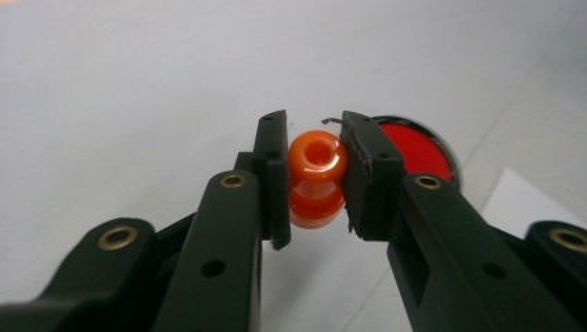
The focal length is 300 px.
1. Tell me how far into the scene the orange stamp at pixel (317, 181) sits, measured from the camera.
About 10.0 centimetres from the camera.
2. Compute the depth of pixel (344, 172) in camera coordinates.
Roughly 10.3 centimetres.
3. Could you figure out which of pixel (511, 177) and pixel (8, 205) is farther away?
It would be pixel (511, 177).
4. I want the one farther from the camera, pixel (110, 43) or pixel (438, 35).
Probably pixel (438, 35).
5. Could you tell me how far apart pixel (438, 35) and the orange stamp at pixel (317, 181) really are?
Close to 23.1 centimetres.
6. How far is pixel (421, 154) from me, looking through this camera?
It's roughly 17.1 centimetres from the lens.
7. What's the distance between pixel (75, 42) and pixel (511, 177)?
I'd say 29.2 centimetres.
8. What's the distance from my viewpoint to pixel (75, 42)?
Approximately 19.4 centimetres.
